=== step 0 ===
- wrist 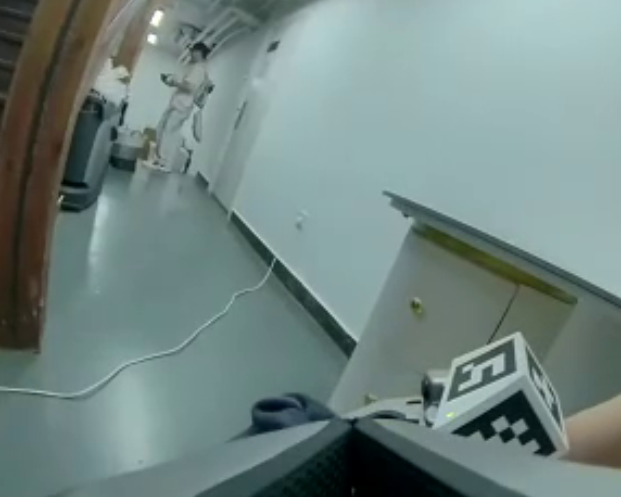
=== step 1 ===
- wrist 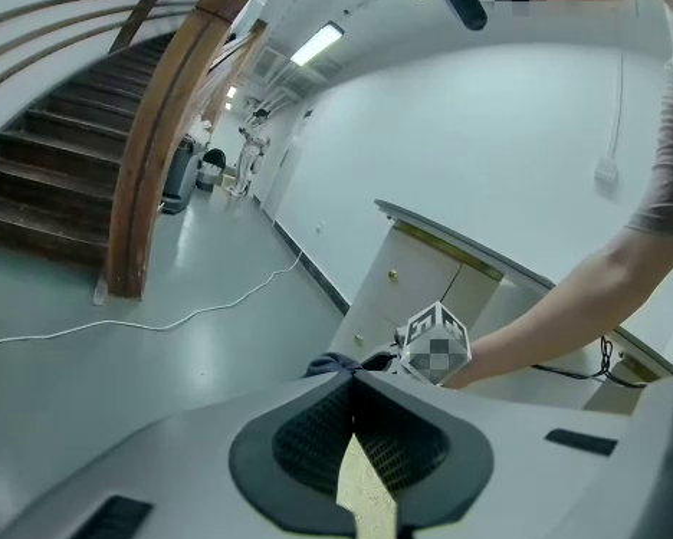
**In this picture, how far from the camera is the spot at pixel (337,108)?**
231 centimeters.

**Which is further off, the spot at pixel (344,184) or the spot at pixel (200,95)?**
The spot at pixel (344,184).

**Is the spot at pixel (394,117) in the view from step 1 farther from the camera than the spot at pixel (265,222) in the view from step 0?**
No.

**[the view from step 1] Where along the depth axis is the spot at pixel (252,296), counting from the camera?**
124 centimeters.

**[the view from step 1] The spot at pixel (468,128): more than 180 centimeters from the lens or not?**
No.

